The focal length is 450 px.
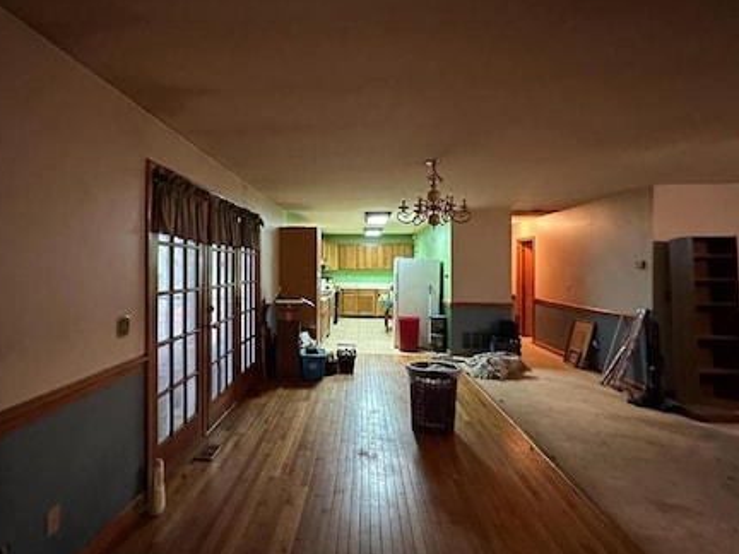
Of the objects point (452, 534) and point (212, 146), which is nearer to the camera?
point (452, 534)

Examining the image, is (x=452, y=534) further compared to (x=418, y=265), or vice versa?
(x=418, y=265)

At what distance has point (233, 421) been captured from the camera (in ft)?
13.5

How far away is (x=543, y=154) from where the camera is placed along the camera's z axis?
157 inches

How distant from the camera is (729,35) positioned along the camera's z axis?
2.00 metres

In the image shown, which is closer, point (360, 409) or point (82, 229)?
point (82, 229)

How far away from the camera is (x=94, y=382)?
6.76 ft

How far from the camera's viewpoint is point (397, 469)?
3299 mm

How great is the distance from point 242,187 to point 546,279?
601 cm

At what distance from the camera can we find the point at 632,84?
2495mm

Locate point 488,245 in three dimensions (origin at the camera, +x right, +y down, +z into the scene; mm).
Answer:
(1793, -510, 7506)

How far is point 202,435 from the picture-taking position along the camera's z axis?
3.60 meters

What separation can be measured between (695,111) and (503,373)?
12.8ft

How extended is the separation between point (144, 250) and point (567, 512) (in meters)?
2.94

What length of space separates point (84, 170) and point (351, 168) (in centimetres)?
261

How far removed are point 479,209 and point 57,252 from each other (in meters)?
6.51

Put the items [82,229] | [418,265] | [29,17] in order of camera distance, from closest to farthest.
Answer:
1. [29,17]
2. [82,229]
3. [418,265]

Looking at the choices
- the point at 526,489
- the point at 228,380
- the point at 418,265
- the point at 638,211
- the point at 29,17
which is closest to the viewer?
the point at 29,17

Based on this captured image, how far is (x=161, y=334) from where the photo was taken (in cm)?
294

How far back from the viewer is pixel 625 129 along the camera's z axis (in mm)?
3307

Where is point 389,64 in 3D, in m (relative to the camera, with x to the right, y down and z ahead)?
(0.07, -0.97, 2.08)

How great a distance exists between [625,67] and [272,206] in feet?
16.0

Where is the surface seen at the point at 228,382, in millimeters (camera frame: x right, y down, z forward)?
(-1458, 1066, 4444)
